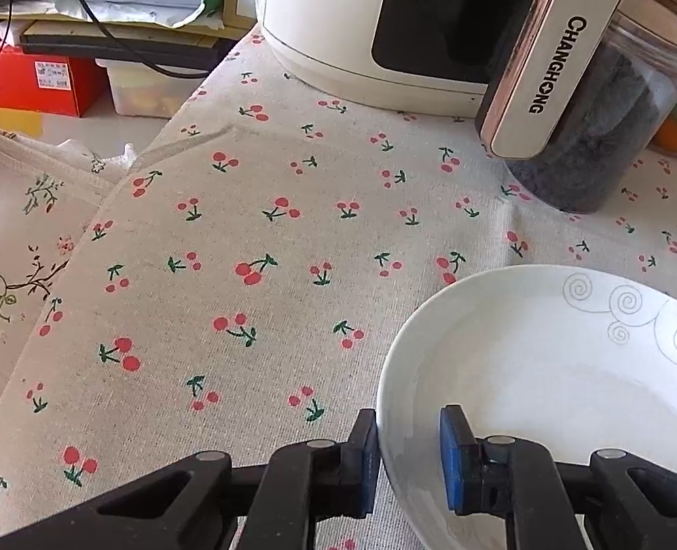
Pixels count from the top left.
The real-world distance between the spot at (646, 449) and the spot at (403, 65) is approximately 21.7 cm.
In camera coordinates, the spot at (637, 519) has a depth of 6.0 cm.
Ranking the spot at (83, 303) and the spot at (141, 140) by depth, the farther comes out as the spot at (141, 140).
